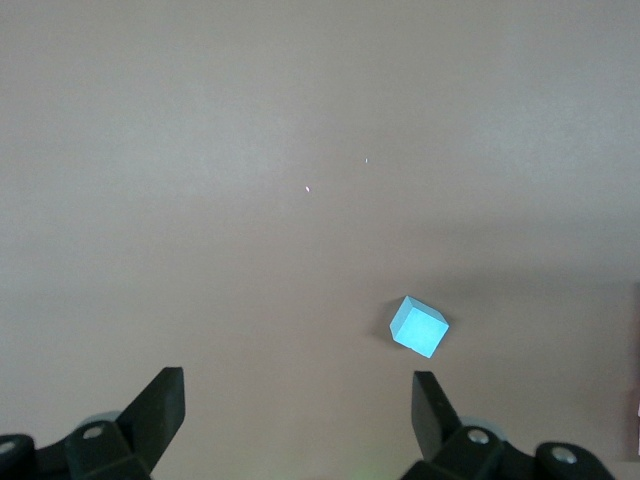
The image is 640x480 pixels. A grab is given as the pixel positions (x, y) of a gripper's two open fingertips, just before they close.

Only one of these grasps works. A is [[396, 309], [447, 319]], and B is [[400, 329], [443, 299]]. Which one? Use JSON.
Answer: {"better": "A", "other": "finger_hits_object"}

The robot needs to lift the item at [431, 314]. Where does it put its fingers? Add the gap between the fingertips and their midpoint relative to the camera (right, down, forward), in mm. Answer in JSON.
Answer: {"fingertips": [[409, 351], [436, 303]], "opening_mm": 88, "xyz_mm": [156, 131, 607]}

